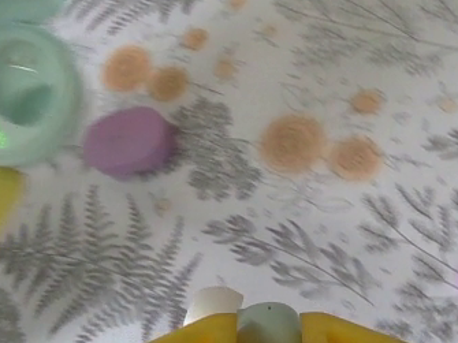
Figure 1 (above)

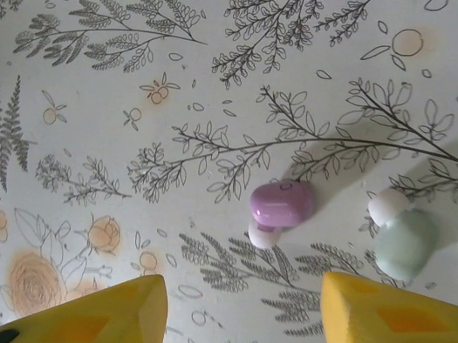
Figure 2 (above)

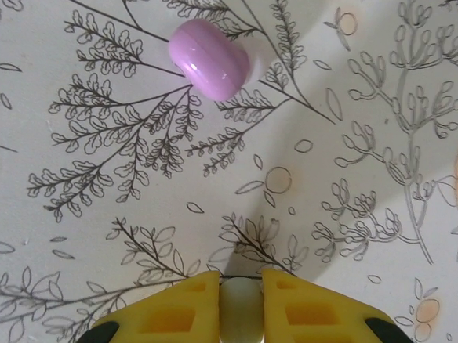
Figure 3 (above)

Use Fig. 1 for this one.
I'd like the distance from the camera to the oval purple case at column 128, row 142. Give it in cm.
Roughly 34.9 centimetres.
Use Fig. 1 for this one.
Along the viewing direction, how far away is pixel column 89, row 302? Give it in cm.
Roughly 34.7 centimetres.
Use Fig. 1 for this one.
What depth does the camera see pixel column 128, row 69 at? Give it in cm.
Roughly 40.4 centimetres.
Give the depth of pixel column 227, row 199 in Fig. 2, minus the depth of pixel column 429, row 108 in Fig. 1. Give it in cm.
-18.0 centimetres.
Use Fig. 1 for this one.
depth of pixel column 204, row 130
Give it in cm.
Roughly 36.3 centimetres.
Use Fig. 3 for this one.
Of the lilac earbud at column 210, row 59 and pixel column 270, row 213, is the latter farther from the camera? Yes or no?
Yes.
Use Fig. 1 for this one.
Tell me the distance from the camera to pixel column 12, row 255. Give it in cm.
Roughly 37.9 centimetres.
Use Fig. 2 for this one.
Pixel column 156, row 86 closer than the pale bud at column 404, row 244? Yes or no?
No.
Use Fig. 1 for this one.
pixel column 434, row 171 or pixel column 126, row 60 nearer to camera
Pixel column 434, row 171.
